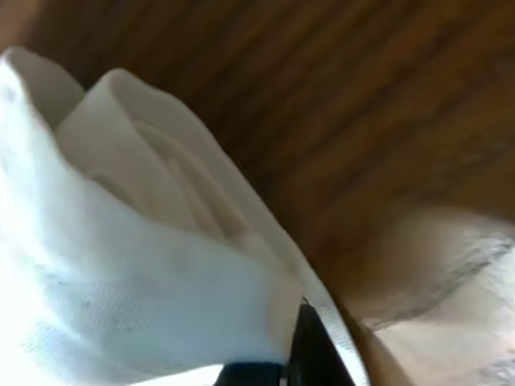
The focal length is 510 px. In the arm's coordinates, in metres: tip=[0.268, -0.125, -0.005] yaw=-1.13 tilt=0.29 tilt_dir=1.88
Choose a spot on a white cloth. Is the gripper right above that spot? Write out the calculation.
White cloth: pixel (59, 217)
Spot straight below the gripper: (293, 316)
Gap right in the picture ≈ -0.028 m
Gap up in the picture ≈ 0.032 m
Picture right, in the arm's axes = (cos(yaw), sin(yaw)) = (cos(-1.13), sin(-1.13)) = (0.427, -0.904)
Picture up, in the arm's axes = (-sin(yaw), cos(yaw)) = (0.904, 0.427)
Move = gap right · picture right + gap up · picture up = -0.028 · (0.427, -0.904) + 0.032 · (0.904, 0.427) = (0.017, 0.039) m
Target = tip + move = (0.268, -0.125) + (0.017, 0.039) = (0.285, -0.086) m
Distance to move = √(0.017² + 0.039²) = 0.043 m
Lined up (within 0.02 m)? 0.043 ≥ 0.02, so no
